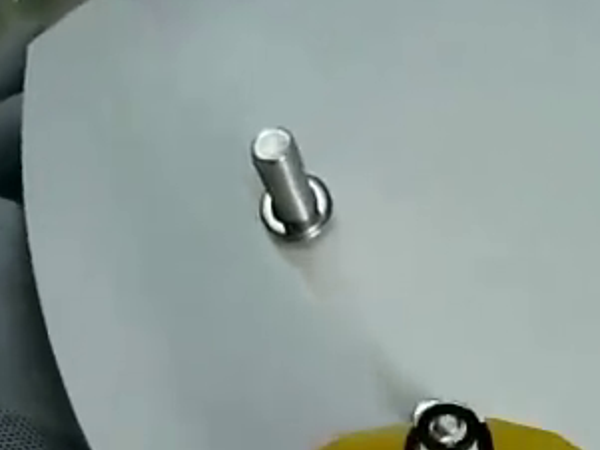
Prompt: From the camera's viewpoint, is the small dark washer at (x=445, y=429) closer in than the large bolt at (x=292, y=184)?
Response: yes

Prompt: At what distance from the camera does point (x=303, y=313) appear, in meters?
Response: 0.203 m

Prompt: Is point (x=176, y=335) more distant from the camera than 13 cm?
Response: yes

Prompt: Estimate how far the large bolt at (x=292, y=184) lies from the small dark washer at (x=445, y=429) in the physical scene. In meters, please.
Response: 0.115 m

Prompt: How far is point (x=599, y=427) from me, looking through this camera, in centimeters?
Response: 14.5 cm

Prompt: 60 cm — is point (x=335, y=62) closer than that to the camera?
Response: yes

